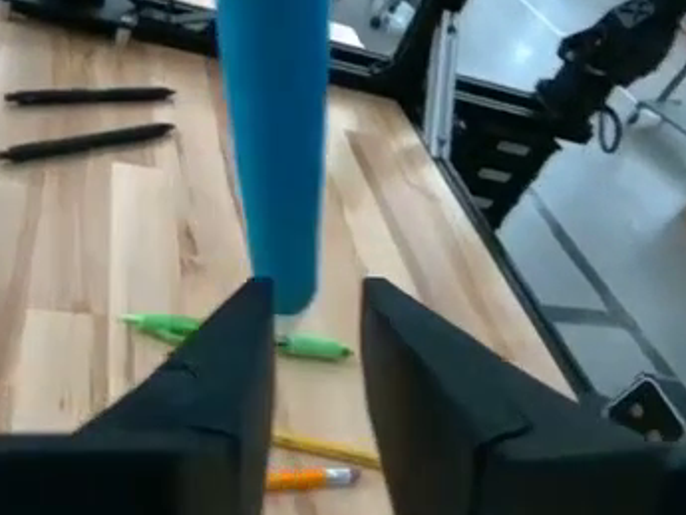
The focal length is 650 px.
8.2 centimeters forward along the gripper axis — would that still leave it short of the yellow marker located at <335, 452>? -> Yes
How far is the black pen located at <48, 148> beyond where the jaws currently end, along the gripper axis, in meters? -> 0.333 meters ahead.
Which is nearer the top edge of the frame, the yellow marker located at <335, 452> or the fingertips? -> The fingertips are closer to the top edge than the yellow marker located at <335, 452>.
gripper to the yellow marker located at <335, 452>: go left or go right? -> Looks like right.
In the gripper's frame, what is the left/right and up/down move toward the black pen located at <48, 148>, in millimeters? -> In the end effector's frame, pointing the fingers straight at the black pen located at <48, 148> calls for a shift of 162 millimeters left and 62 millimeters down.
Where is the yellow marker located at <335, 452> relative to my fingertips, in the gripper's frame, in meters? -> The gripper should go 0.025 meters right, 0.183 meters down and 0.175 meters forward.
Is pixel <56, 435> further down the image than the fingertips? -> Yes.
